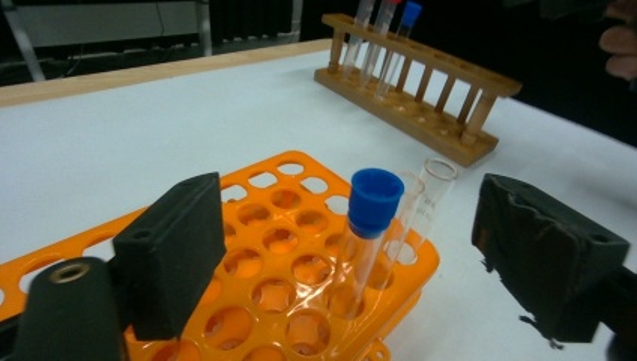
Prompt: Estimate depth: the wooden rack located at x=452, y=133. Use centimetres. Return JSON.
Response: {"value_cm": 36.0}

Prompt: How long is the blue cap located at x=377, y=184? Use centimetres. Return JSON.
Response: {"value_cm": 2.2}

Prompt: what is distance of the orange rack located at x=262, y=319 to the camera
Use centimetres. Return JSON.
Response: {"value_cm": 13.3}

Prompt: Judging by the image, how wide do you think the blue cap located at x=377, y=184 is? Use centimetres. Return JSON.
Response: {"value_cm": 1.4}

